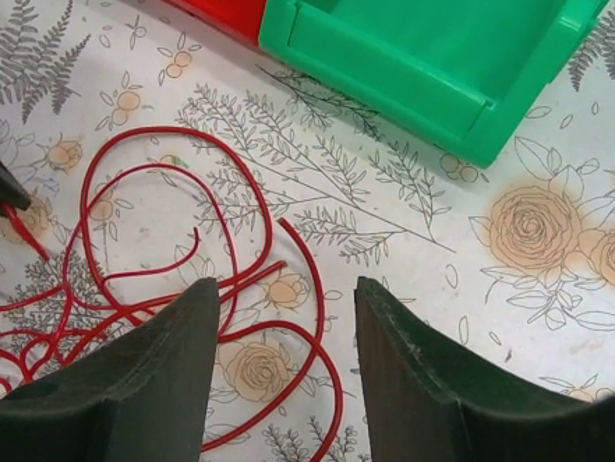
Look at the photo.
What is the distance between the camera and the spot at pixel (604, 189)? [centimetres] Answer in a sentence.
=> The spot at pixel (604, 189) has a depth from the camera of 25.4cm.
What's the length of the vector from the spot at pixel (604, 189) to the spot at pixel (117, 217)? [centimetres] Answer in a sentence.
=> Measured in 3D, the distance from the spot at pixel (604, 189) to the spot at pixel (117, 217) is 23.4cm.
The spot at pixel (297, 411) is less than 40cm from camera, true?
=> Yep
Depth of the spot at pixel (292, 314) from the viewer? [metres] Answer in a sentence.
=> The spot at pixel (292, 314) has a depth from the camera of 0.255m.
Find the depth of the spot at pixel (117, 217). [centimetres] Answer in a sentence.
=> From the viewpoint of this photo, the spot at pixel (117, 217) is 27.5cm away.
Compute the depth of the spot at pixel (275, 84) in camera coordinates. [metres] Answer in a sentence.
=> The spot at pixel (275, 84) appears at a camera distance of 0.282m.
